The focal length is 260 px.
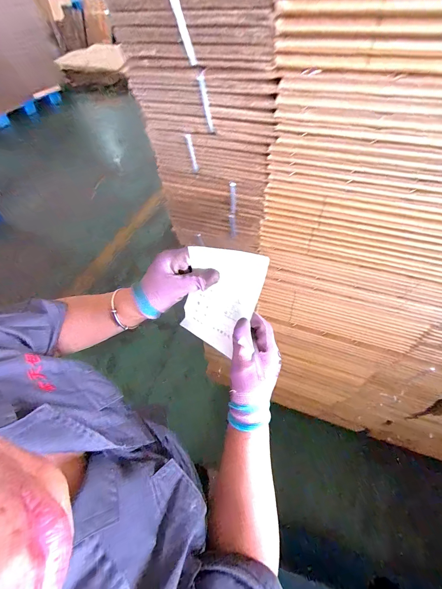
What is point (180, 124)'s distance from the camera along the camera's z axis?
13.30 inches

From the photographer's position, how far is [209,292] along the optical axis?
359mm

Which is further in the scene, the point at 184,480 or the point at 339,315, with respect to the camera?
the point at 339,315

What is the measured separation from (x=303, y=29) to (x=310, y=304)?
1.493ft

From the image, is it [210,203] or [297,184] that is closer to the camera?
[297,184]

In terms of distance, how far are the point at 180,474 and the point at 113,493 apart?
116 millimetres

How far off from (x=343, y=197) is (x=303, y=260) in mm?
144

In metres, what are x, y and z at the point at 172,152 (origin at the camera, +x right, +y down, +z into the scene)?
(-0.071, -0.210, 0.382)

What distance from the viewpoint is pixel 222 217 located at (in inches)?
17.77

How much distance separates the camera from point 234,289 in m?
0.341

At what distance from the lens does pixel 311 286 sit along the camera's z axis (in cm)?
53.7

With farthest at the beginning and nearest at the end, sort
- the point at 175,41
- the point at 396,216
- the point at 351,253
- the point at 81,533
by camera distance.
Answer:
the point at 351,253
the point at 396,216
the point at 175,41
the point at 81,533

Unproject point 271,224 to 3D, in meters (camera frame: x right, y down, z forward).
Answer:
(0.084, -0.115, 0.426)

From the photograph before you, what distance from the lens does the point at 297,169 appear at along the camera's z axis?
1.135 feet

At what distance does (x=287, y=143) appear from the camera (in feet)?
1.042

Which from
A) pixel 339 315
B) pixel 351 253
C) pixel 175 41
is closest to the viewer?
pixel 175 41

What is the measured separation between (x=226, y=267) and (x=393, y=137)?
233mm

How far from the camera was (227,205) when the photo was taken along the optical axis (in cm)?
42.7

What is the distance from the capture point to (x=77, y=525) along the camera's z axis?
0.546 feet

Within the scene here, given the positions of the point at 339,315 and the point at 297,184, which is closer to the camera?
the point at 297,184

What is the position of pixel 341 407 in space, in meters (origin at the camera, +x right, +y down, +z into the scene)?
(0.433, 0.408, 0.929)

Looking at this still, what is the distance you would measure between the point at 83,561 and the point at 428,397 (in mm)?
835

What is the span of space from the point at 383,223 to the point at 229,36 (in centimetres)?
29.5
